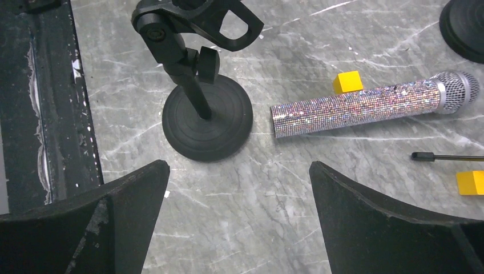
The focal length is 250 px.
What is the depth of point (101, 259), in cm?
8.5
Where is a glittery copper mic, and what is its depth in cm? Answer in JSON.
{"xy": [365, 108], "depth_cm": 27.3}
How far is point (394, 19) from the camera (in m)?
0.340
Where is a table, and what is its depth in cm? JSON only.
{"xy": [257, 228], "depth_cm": 28.6}
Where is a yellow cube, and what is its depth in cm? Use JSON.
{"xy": [348, 81], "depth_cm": 29.6}
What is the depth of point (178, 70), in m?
0.182
